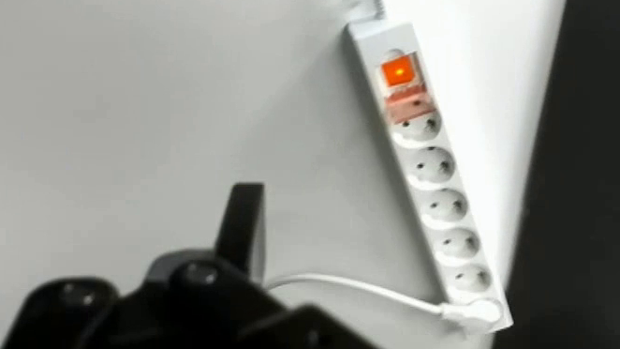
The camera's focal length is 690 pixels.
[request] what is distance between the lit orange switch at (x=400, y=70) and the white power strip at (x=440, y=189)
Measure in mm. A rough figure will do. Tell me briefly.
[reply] Somewhere around 119 millimeters.
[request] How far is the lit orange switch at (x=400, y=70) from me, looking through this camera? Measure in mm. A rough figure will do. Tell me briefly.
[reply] It's 517 millimeters away.
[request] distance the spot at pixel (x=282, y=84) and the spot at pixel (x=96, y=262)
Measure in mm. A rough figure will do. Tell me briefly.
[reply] ~238 millimeters
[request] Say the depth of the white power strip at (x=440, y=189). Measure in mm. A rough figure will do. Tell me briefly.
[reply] I'd estimate 580 millimeters.
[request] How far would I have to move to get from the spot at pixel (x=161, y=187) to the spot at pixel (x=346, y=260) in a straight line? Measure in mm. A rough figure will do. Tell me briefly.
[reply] I'd say 183 millimeters.
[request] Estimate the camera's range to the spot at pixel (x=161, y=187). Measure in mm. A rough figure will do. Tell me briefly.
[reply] Maybe 592 millimeters.
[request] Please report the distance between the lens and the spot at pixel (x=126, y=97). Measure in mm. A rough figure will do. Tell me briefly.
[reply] 548 millimeters, roughly.
